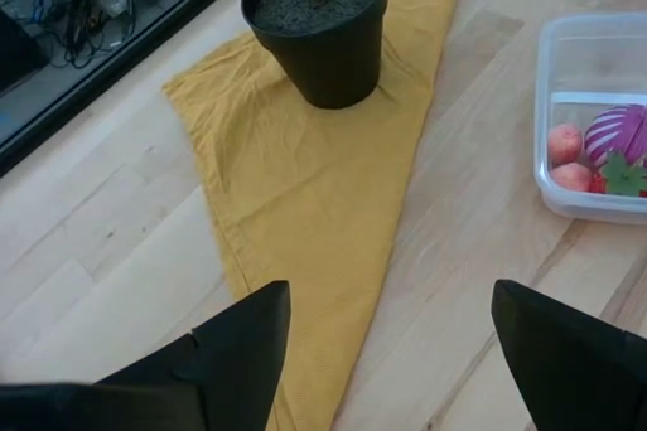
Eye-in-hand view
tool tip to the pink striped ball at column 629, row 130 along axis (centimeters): 18.3
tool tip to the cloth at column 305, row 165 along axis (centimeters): 26.3
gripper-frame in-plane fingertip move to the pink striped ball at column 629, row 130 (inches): 6.8 right and 1.0 up
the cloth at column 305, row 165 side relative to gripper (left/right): left
